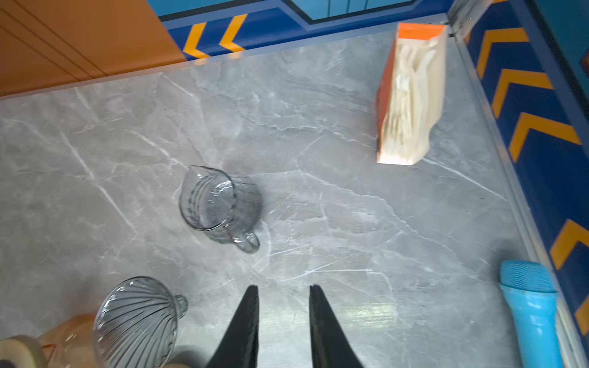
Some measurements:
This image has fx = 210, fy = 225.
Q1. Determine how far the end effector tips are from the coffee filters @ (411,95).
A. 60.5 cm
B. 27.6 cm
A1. B

